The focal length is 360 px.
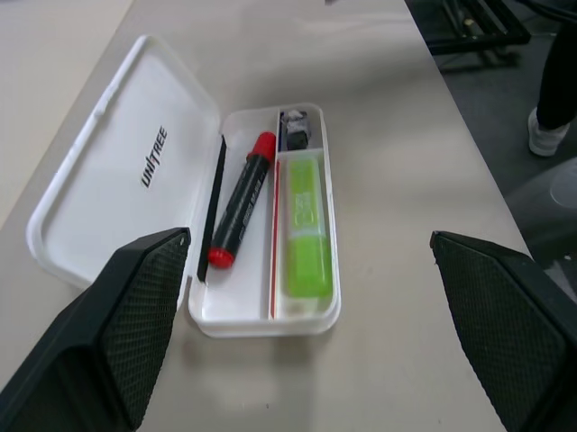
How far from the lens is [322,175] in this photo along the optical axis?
254mm

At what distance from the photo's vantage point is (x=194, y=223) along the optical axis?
0.238 meters

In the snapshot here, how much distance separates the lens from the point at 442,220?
0.742ft

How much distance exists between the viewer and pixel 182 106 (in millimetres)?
263

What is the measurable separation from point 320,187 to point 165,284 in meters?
0.167

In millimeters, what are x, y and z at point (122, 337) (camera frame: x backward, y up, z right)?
(-64, -22, -30)

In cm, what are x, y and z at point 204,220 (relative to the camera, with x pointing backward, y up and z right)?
(-24.1, -0.1, -5.7)

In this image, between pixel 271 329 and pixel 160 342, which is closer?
pixel 160 342

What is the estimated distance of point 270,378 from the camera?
186mm

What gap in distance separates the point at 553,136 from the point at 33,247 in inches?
52.24

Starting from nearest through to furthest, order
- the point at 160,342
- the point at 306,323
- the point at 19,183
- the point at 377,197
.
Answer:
1. the point at 160,342
2. the point at 306,323
3. the point at 377,197
4. the point at 19,183

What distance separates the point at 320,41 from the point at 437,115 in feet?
0.572

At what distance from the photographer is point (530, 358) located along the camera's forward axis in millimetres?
63

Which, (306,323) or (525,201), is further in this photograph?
(525,201)

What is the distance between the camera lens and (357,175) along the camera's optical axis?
26.2cm

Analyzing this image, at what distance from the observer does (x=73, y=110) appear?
408 millimetres

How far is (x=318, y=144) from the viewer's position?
0.287 m

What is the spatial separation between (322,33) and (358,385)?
0.369 meters

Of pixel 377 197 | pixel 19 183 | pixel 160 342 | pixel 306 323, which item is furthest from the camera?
pixel 19 183

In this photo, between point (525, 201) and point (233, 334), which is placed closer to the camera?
point (233, 334)

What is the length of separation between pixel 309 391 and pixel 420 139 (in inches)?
7.79

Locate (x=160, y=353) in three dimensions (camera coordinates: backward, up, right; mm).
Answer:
(-79, -30, -29)

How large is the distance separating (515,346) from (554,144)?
4.314 ft
